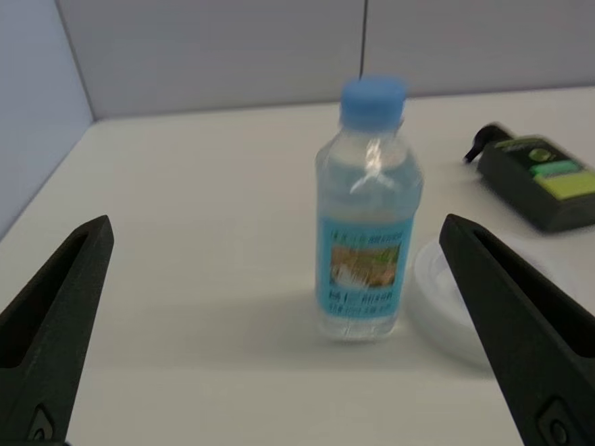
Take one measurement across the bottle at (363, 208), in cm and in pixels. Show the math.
Physical span ≈ 5.5 cm
Endpoints: (317, 208), (417, 208)
Apparent span = 417 − 317 = 100 px
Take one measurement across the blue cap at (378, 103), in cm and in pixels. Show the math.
Physical span ≈ 3.2 cm
Endpoints: (340, 103), (403, 103)
Apparent span = 403 − 340 = 63 px
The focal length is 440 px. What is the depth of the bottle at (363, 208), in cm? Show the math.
Depth = focal length × physical span / apparent span = 440 × 5.5 / 100 = 24.2 cm
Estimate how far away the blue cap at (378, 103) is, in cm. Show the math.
Depth = focal length × physical span / apparent span = 440 × 3.2 / 63 = 22.3 cm
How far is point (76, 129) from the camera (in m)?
0.621
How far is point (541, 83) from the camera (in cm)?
60.5
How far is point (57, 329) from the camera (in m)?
0.081
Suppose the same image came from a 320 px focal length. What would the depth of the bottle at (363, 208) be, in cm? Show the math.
Depth = focal length × physical span / apparent span = 320 × 5.5 / 100 = 17.6 cm
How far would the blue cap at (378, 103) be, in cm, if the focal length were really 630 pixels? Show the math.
Depth = focal length × physical span / apparent span = 630 × 3.2 / 63 = 32.0 cm
